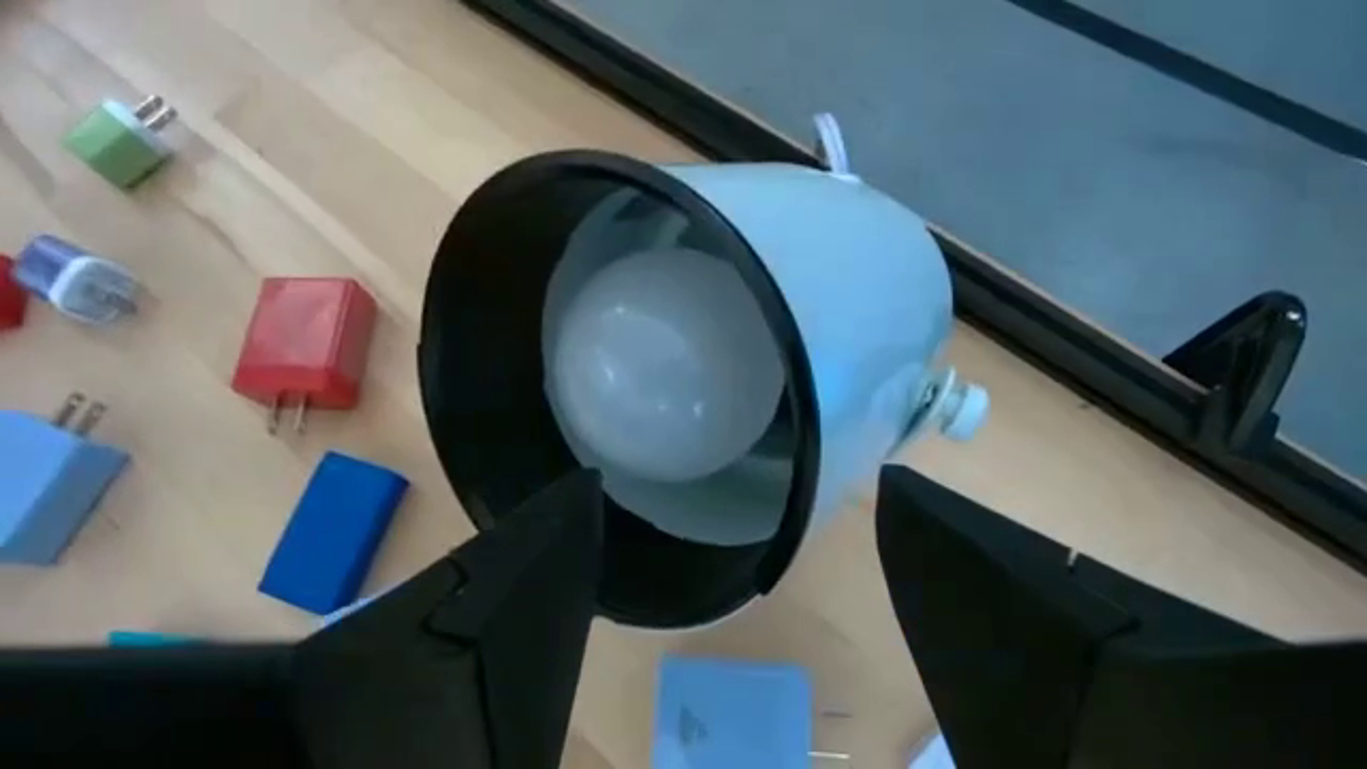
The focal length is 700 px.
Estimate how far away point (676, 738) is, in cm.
24.1
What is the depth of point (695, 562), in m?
0.17
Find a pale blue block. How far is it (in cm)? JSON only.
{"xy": [733, 708], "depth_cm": 24.2}
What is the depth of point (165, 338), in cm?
33.9
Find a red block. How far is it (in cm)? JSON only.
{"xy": [306, 344], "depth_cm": 30.3}
